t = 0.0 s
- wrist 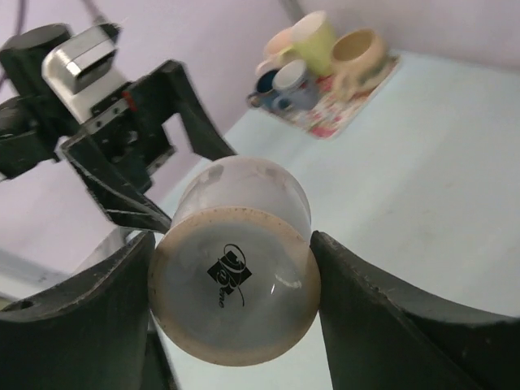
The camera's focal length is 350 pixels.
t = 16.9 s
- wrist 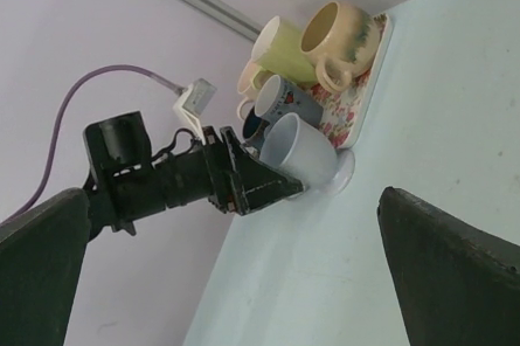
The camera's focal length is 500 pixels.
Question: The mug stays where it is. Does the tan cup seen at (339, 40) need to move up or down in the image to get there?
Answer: down

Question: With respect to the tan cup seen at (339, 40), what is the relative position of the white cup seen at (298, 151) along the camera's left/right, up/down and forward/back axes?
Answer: left 6.1 cm / down 14.6 cm / back 5.5 cm

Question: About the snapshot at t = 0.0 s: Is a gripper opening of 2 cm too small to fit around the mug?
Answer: yes

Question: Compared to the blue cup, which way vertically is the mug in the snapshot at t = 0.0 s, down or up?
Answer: down

